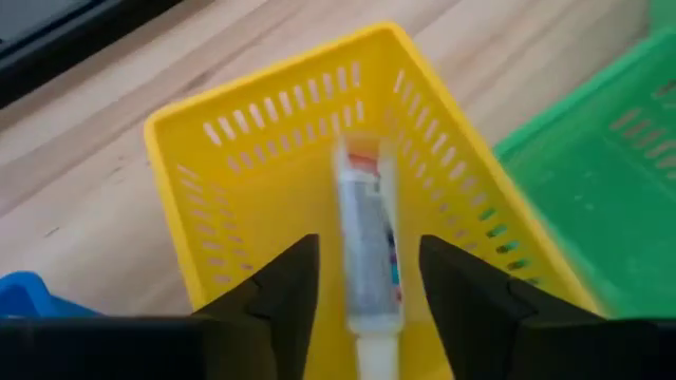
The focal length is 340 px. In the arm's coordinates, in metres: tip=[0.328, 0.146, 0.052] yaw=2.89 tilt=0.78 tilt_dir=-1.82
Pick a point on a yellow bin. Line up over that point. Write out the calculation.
Yellow bin: pixel (240, 141)
Spot straight below the gripper: (366, 276)
Error right in the picture ≈ -0.057 m
Error up in the picture ≈ 0.060 m
Picture right, in the arm's axes = (cos(yaw), sin(yaw)) = (cos(2.89), sin(2.89)) = (-0.969, 0.249)
Picture up, in the arm's axes = (-sin(yaw), cos(yaw)) = (-0.249, -0.969)
Move = error right × picture right + error up × picture up = -0.057 × (-0.969, 0.249) + 0.060 × (-0.249, -0.969) = (0.040, -0.072) m
Goal = tip + move = (0.328, 0.146) + (0.040, -0.072) = (0.368, 0.074) m
Distance to move = √(0.040² + (-0.072)²) = 0.082 m
Lined up before moving (within 0.02 m)? 0.082 ≥ 0.02, so no
